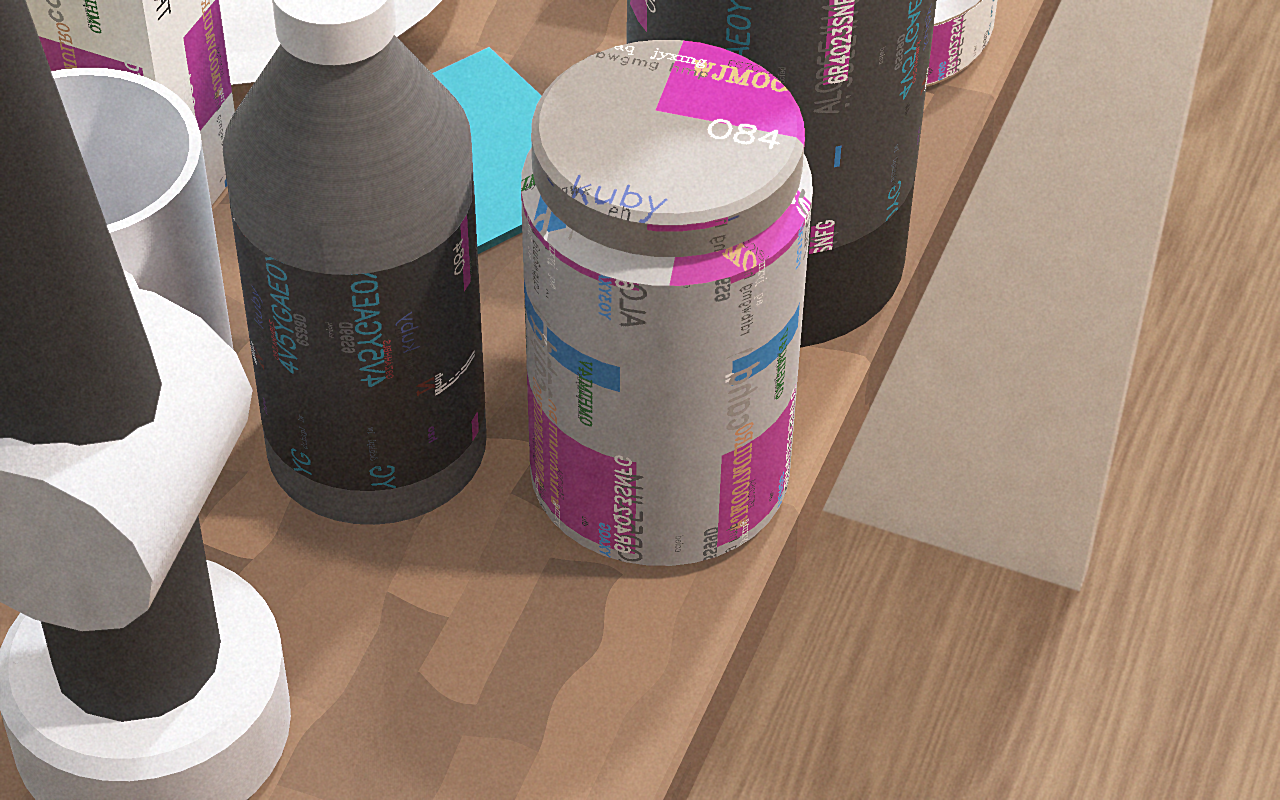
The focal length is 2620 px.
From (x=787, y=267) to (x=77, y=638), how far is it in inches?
7.82

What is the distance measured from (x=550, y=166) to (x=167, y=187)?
15.2 cm

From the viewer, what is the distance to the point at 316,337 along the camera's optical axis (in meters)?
0.69

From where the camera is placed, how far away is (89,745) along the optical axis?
653 mm

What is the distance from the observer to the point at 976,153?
0.87 m

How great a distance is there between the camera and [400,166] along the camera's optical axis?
0.66 m

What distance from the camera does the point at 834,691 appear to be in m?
1.72

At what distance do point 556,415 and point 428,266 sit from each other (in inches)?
2.19

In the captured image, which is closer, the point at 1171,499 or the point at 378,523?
the point at 378,523

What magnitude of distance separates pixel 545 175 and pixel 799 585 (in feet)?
3.79

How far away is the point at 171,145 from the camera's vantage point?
733 millimetres

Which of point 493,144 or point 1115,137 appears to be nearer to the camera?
point 493,144

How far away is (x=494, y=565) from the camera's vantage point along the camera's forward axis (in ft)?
2.42

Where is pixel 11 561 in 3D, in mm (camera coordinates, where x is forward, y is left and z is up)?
(602, 144, -37)

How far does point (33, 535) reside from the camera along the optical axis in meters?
0.59

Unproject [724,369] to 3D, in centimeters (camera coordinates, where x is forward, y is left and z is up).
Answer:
(67.5, -2.2, 0.8)

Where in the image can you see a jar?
(664, 298)

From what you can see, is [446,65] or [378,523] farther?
[446,65]
